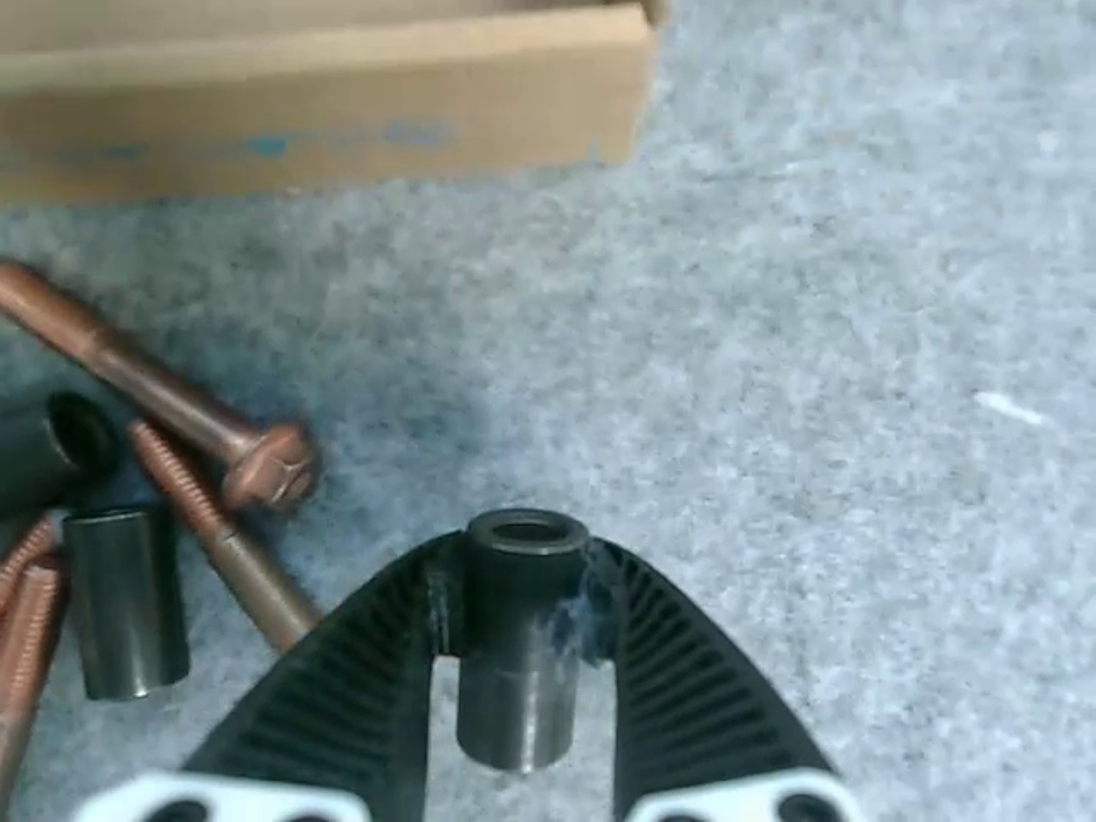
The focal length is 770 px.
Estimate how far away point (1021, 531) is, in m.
0.151
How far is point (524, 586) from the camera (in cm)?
10.9
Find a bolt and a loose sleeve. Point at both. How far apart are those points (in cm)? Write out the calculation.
Bolt: pixel (173, 403), depth ≈ 14.6 cm
Loose sleeve: pixel (124, 600), depth ≈ 14.0 cm
Gap in the image plane ≈ 3.6 cm
Depth gap = 14.6 - 14.0 = 0.6 cm
Straight-line distance = sqrt(gap in the image plane^2 + depth gap^2) = sqrt(3.6^2 + 0.6^2) = 3.6 cm
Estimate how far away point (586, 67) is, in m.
0.103
